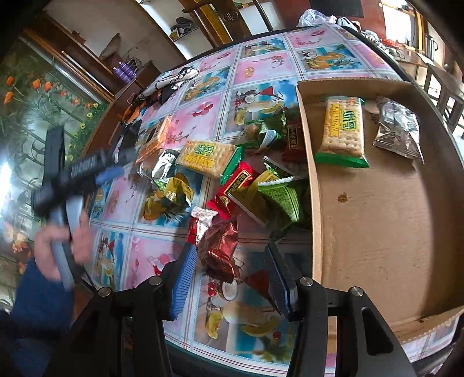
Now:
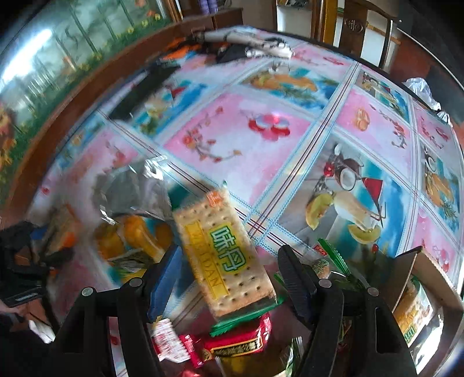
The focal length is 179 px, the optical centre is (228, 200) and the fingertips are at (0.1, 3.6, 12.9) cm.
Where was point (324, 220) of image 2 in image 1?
[246, 118]
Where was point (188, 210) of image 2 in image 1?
[181, 155]
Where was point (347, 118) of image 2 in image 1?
[240, 78]
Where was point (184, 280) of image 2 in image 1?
[198, 184]
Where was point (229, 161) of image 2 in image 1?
[192, 132]
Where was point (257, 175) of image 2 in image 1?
[207, 128]
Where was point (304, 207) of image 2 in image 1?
[233, 121]
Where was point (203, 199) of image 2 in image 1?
[185, 147]
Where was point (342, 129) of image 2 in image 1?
[238, 84]
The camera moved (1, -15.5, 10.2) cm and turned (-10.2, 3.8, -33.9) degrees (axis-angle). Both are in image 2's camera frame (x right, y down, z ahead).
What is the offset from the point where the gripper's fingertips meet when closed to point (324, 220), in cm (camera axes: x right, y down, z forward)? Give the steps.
Match in image 1: (246, 118)
Lens distortion: too large to triangulate
Estimated depth ~ 13.6 cm
Right of the camera ~ 8.2 cm
Down from the camera ~ 1.7 cm
Offset = (right, down, depth) - fingertips = (8.2, 1.7, 13.6) - (0.1, 3.6, 12.9) = (8.1, -1.9, 0.7) cm
If I closed now, would that point be between the fingertips? no
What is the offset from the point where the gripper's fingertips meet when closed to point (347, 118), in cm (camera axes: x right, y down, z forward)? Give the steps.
Match in image 1: (240, 78)
Lens distortion: too large to triangulate
Estimated depth ~ 17.5 cm
Right of the camera ~ 15.3 cm
Down from the camera ~ -10.5 cm
Offset = (right, down, depth) - fingertips = (15.3, -10.5, 17.5) - (0.1, 3.6, 12.9) = (15.2, -14.1, 4.6) cm
If I closed now, would that point be between the fingertips? no
